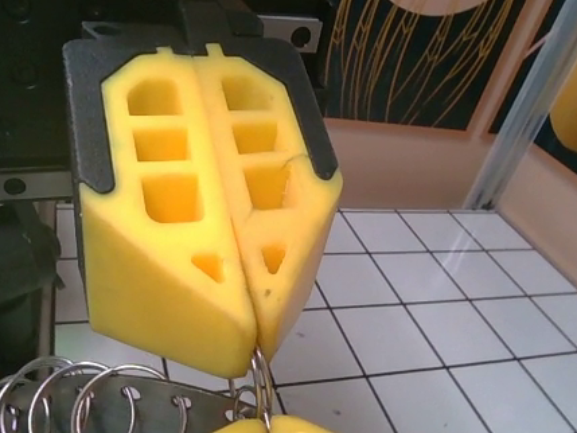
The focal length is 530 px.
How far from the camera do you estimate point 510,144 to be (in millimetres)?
921

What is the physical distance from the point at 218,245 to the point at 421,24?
756 mm

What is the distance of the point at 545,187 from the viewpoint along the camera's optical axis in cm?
88.4

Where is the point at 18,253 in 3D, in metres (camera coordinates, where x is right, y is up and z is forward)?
(-0.201, -0.027, 0.380)

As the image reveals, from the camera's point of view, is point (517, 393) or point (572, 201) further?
point (572, 201)

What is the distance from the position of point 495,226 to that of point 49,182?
2.749ft

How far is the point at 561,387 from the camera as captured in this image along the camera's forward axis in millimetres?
593

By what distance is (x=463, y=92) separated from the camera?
0.855 meters

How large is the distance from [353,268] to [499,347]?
19.6 centimetres

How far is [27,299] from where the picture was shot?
16.23 inches

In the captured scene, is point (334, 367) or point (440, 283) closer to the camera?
point (334, 367)

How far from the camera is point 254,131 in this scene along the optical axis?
10.9 centimetres

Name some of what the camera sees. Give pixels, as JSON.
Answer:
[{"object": "keyring", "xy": [149, 404]}]

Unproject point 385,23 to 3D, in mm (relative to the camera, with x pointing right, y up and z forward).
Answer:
(131, 261, 750)

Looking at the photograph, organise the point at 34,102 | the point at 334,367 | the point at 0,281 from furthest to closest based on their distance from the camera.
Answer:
the point at 334,367 → the point at 0,281 → the point at 34,102

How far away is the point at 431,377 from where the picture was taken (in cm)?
55.8

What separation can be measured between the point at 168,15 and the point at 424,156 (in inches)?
32.00

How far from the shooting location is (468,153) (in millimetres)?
931
